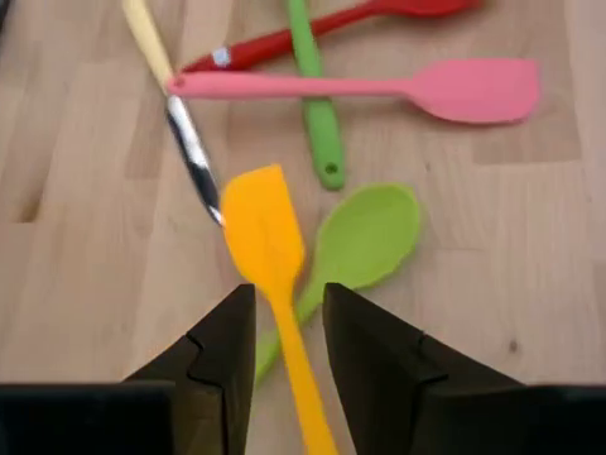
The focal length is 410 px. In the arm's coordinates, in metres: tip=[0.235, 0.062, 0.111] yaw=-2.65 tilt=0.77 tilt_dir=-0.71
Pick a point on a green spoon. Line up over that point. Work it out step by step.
Green spoon: pixel (370, 228)
Spot straight below the gripper: (341, 338)
Error right in the picture: about 0.021 m
Error up in the picture: about 0.054 m
Picture right, in the arm's axes = (cos(yaw), sin(yaw)) = (cos(-2.65), sin(-2.65)) = (-0.882, -0.472)
Picture up, in the arm's axes = (-sin(yaw), cos(yaw)) = (0.472, -0.882)
Move = error right * picture right + error up * picture up = 0.021 * (-0.882, -0.472) + 0.054 * (0.472, -0.882) = (0.007, -0.058) m
Goal = tip + move = (0.235, 0.062) + (0.007, -0.058) = (0.242, 0.004) m
Length of the move = sqrt(0.007^2 + (-0.058)^2) = 0.058 m
Already lined up (within 0.02 m)? 0.058 >= 0.02, so no
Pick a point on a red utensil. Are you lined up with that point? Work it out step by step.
Red utensil: pixel (236, 57)
Spot straight below the gripper: (341, 338)
Error right in the picture: about -0.052 m
Error up in the picture: about 0.179 m
Picture right, in the arm's axes = (cos(yaw), sin(yaw)) = (cos(-2.65), sin(-2.65)) = (-0.882, -0.472)
Picture up, in the arm's axes = (-sin(yaw), cos(yaw)) = (0.472, -0.882)
Move = error right * picture right + error up * picture up = -0.052 * (-0.882, -0.472) + 0.179 * (0.472, -0.882) = (0.130, -0.133) m
Goal = tip + move = (0.235, 0.062) + (0.130, -0.133) = (0.365, -0.071) m
Length of the move = sqrt(0.130^2 + (-0.133)^2) = 0.186 m
Lined up (within 0.02 m)? 0.186 >= 0.02, so no
